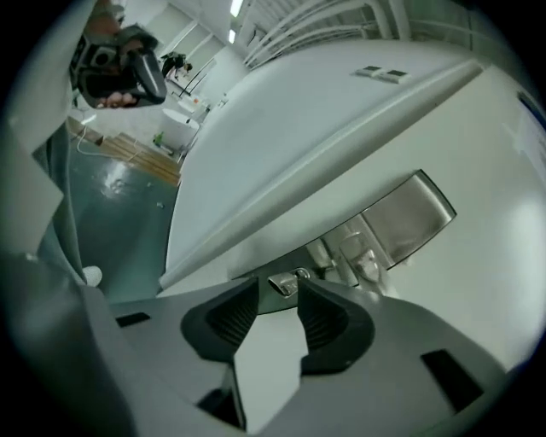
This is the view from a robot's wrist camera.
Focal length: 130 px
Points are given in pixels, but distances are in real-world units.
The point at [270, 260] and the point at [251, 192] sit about 20.8 cm from each other.
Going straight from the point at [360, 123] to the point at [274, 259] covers 30.7 cm.
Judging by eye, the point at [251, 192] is 33.4 cm from the camera.
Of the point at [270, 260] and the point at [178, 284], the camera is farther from the point at [178, 284].
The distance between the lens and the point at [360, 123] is 19.9 cm.
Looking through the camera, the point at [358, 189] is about 14.0 cm away.
